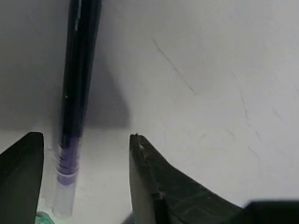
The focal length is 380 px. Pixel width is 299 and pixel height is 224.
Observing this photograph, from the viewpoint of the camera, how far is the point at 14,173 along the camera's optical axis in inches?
3.92

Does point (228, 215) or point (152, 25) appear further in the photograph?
point (152, 25)

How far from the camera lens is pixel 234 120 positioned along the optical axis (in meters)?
0.168

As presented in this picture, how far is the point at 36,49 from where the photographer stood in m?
0.123

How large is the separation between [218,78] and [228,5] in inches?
1.29

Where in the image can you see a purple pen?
(82,57)

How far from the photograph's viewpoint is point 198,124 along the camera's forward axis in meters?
0.166

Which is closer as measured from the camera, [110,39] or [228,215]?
[228,215]

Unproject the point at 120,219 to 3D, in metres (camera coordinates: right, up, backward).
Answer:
(-0.018, -0.063, -0.224)

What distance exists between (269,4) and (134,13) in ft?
0.143

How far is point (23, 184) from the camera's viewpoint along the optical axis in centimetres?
11.0

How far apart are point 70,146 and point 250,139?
8.2 centimetres

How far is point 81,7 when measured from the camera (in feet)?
0.360

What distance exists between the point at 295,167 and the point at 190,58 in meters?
0.101

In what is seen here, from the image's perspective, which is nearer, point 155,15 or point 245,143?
point 155,15

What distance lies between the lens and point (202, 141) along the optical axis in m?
0.176

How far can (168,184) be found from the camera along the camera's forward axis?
0.308ft

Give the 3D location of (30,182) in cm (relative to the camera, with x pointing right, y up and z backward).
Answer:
(-3.9, -2.3, -12.0)
